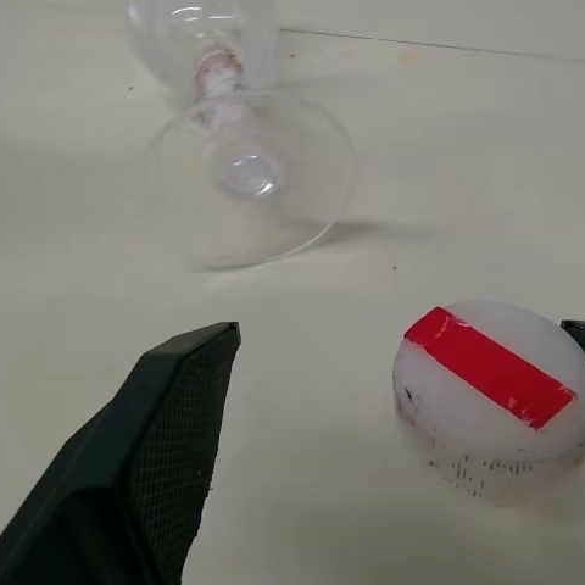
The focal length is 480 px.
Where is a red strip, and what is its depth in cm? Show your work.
Pixel: (499, 384)
Edge pixels: (422, 318), (558, 413)
Size in pixels = sqrt((558 - 422)**2 + (413 - 318)**2) = 166 px
True size ~ 2.7 cm
Depth = focal length * true size / size in pixels = 480 * 2.7 / 166 = 7.8 cm
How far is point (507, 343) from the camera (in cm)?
8.1
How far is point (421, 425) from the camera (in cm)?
8.1
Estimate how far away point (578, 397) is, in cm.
7.5
